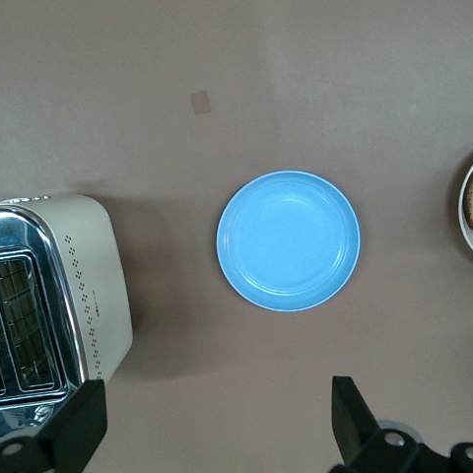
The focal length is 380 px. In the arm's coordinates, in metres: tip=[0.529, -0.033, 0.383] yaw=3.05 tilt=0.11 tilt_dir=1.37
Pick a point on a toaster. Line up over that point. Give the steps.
Toaster: pixel (41, 256)
Where the gripper would land: (241, 232)
Gap right in the image ≈ -0.191 m
Gap up in the image ≈ 0.011 m (measured parallel to the ground, though from here the point appears below the landing spot)
Image right, in the arm's axes = (cos(yaw), sin(yaw)) = (cos(3.05), sin(3.05)) = (-0.996, 0.091)
Image up, in the arm's axes = (-sin(yaw), cos(yaw)) = (-0.091, -0.996)
Move = gap right × image right + gap up × image up = -0.191 × (-0.996, 0.091) + 0.011 × (-0.091, -0.996) = (0.189, -0.028) m
New position = tip + move = (0.529, -0.033) + (0.189, -0.028) = (0.718, -0.061) m
Length of the move = √(0.189² + (-0.028)²) = 0.191 m
Already lined up (within 0.02 m)? 0.191 ≥ 0.02, so no
